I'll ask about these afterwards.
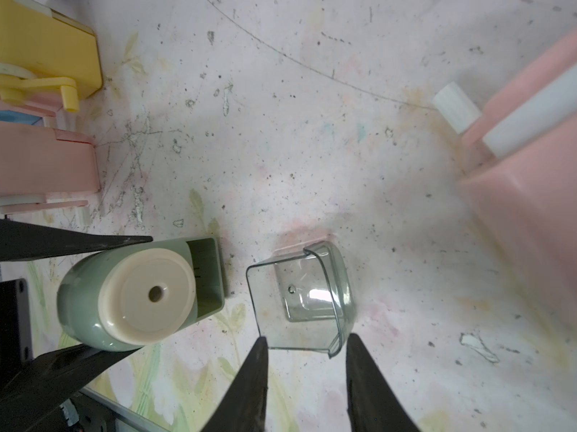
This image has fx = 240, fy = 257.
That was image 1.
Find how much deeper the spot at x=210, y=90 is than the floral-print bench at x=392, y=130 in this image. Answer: About 6.5 centimetres further away.
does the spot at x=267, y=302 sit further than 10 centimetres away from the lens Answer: Yes.
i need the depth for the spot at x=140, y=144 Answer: Approximately 24.8 centimetres.
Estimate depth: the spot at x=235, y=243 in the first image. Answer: 19.7 centimetres.
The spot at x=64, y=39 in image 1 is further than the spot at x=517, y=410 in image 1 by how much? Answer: Just about 12.9 centimetres.
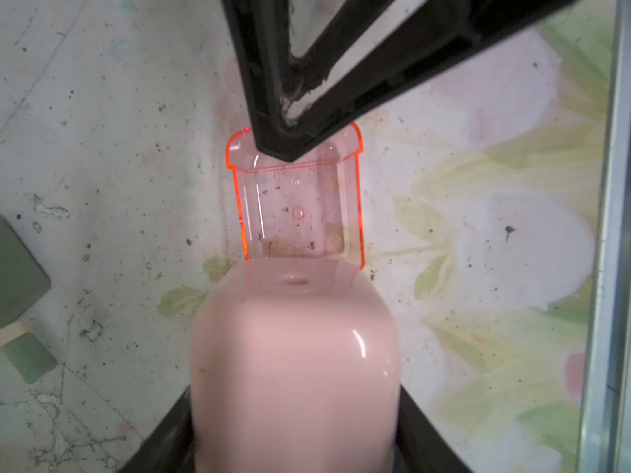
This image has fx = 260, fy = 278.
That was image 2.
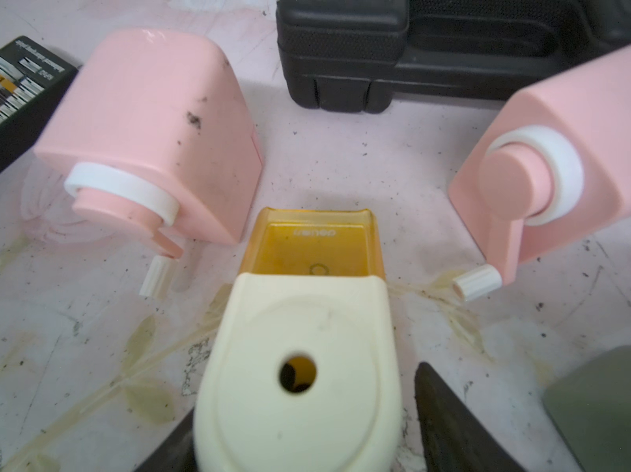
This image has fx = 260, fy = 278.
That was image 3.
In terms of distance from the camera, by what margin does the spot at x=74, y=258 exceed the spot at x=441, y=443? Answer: It's 8.6 centimetres deeper.
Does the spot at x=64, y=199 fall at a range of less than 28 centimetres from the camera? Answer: Yes.
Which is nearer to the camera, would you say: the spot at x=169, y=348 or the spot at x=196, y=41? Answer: The spot at x=196, y=41, it seems.
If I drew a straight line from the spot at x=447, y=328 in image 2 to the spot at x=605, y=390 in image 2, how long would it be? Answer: It comes to 8.9 centimetres.
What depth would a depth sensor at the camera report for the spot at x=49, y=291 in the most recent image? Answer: I'd estimate 15.7 centimetres.
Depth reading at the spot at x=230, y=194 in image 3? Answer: Close to 13.1 centimetres.
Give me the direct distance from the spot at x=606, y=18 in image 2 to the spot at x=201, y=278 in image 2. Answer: Around 24.0 centimetres.
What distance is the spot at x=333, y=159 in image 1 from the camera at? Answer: Estimated at 15.0 centimetres.
